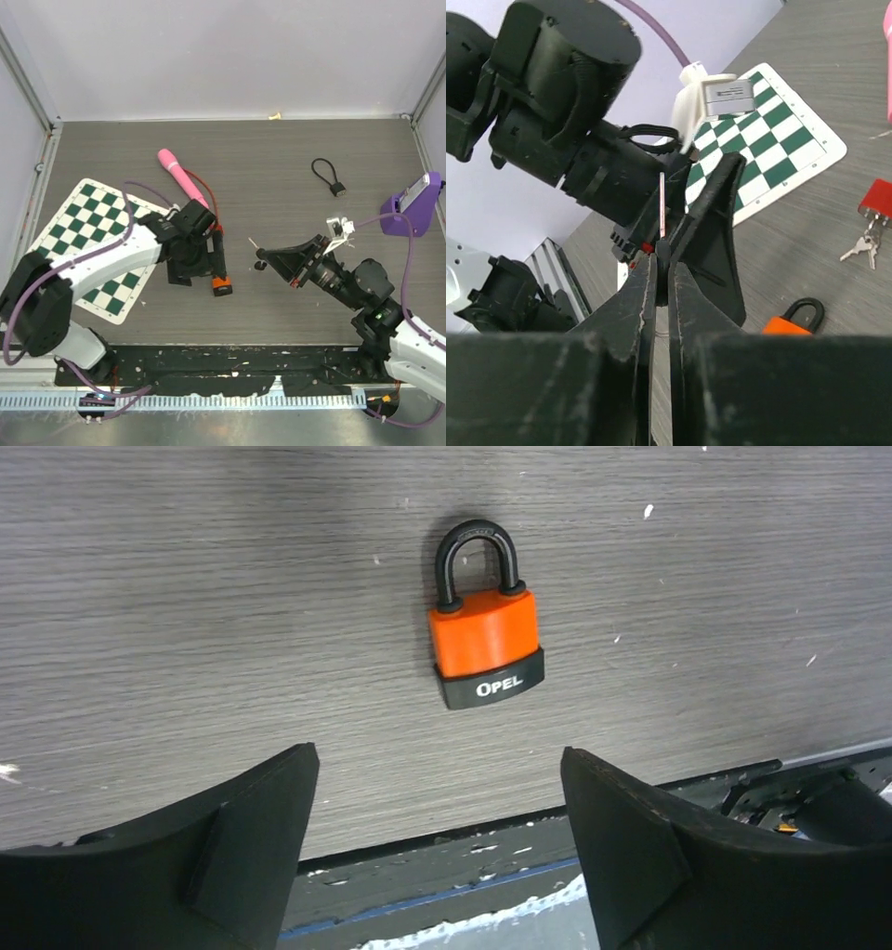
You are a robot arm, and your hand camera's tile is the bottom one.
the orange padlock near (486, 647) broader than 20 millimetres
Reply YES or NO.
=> YES
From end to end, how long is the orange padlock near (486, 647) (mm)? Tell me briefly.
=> Approximately 72 millimetres.
